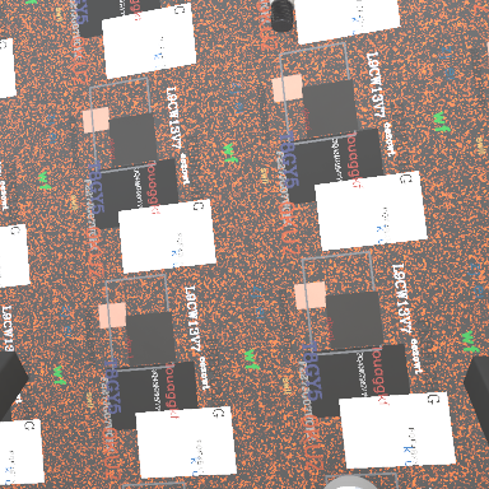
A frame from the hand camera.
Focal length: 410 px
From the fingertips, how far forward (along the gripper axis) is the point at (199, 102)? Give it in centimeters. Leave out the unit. 28.1
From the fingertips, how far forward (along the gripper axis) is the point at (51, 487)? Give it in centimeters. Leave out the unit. 11.1
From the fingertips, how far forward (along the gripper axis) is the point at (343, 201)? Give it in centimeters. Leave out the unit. 22.0
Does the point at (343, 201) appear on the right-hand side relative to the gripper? Yes.
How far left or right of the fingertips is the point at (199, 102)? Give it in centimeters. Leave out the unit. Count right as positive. -6.9
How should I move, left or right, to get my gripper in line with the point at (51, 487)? left
